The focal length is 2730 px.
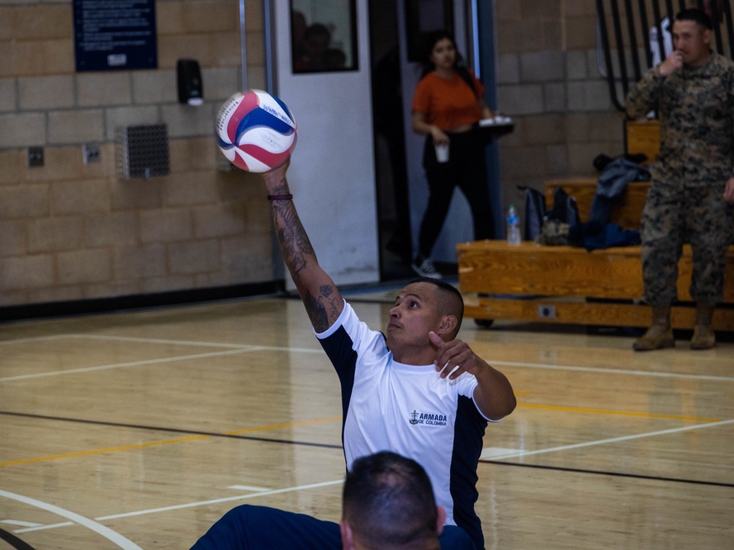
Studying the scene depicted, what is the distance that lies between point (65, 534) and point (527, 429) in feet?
11.6

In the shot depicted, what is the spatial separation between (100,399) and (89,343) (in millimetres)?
4295

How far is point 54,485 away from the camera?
431 inches

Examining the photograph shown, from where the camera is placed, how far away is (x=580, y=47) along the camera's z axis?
2601cm

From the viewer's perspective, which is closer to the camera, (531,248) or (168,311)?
(531,248)

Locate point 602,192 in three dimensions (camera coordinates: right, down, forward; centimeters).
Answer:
(159, -56, 1846)

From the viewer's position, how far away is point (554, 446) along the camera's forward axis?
11.8m

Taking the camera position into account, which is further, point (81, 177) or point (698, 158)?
point (81, 177)

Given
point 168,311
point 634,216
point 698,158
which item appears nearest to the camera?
point 698,158

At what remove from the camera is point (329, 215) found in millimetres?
23655

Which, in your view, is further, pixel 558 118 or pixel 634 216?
pixel 558 118

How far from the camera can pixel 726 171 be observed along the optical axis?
52.5ft

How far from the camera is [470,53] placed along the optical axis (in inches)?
1012

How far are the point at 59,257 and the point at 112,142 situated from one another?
1.07 m

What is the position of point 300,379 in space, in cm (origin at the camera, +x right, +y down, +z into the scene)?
(-38, 60, 1558)

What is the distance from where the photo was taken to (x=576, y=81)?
26092 millimetres

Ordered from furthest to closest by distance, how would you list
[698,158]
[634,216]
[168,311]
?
[168,311] > [634,216] > [698,158]

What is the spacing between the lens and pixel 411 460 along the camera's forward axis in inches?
178

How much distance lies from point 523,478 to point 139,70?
38.8ft

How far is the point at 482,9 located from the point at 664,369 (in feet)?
34.9

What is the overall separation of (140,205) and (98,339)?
9.68 feet

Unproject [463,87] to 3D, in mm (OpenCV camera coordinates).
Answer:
(822, -1595, 23193)

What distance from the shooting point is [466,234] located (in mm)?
25897
